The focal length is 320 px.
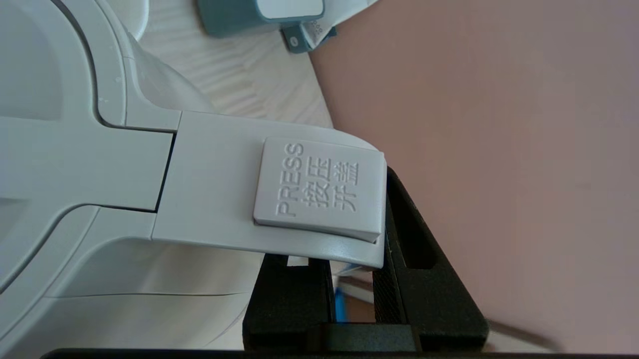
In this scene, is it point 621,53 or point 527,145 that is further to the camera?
point 527,145

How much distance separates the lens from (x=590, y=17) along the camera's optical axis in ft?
1.07

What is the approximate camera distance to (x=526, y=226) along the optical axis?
51.9 centimetres

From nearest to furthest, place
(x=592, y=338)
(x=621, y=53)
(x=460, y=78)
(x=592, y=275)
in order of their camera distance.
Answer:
(x=621, y=53) → (x=460, y=78) → (x=592, y=275) → (x=592, y=338)

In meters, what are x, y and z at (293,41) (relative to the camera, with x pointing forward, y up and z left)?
(0.444, 0.192, 0.038)

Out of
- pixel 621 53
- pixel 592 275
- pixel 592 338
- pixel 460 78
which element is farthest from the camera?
pixel 592 338

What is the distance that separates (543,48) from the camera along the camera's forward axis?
36.0 centimetres

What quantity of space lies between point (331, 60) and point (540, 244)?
457mm

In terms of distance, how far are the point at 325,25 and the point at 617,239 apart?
514 millimetres

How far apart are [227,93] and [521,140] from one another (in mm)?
393

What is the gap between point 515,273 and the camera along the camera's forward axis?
596mm

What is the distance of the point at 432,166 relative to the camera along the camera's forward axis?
534mm

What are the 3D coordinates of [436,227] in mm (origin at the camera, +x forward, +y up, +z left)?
(615, -90, -223)

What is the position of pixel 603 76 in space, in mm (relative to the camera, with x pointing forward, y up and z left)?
(350, 114, -313)

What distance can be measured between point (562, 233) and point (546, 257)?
0.212ft

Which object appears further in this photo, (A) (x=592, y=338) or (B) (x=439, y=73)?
(A) (x=592, y=338)

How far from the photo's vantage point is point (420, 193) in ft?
1.91

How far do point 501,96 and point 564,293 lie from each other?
0.40m

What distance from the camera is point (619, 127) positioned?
373 millimetres

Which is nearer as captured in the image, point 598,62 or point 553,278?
point 598,62

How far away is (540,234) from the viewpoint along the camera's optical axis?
516mm

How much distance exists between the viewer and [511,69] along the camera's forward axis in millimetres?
389

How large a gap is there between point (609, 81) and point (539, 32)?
3.67 inches
